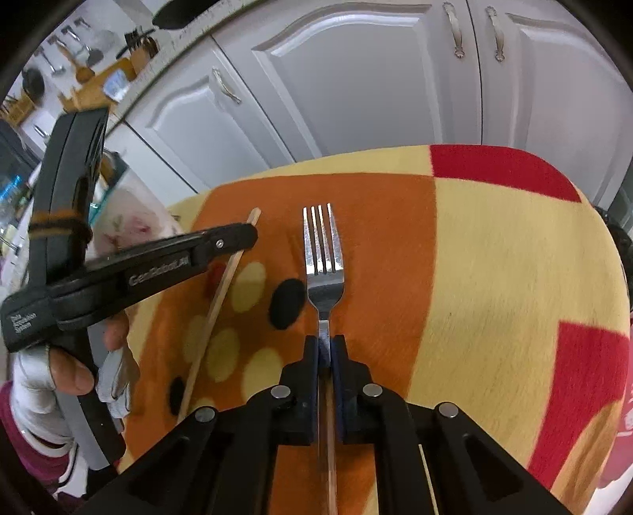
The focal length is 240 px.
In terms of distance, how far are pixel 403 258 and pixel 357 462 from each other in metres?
0.12

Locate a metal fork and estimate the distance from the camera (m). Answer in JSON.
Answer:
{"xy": [323, 254], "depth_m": 0.149}

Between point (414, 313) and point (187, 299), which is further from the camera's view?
point (187, 299)

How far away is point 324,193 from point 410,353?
14.2 centimetres

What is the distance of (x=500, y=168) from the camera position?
139 millimetres

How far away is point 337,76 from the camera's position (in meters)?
0.33

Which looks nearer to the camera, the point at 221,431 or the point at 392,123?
the point at 221,431

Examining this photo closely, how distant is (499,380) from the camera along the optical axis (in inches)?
3.64

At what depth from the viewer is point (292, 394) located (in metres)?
0.08

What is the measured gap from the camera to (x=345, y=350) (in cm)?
10.4

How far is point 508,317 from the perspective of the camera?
0.337ft

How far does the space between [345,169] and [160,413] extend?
0.28 meters

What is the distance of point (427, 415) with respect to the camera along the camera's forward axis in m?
0.07

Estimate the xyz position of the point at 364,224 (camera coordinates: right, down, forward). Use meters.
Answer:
(0.032, -0.040, 0.166)

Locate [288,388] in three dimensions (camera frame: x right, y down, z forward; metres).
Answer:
(-0.011, 0.038, 0.080)

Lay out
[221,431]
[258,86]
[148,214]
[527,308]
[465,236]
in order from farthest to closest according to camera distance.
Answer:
[258,86] > [148,214] > [465,236] > [527,308] > [221,431]

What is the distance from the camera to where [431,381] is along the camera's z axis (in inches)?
4.26

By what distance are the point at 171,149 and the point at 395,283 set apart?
2.610ft
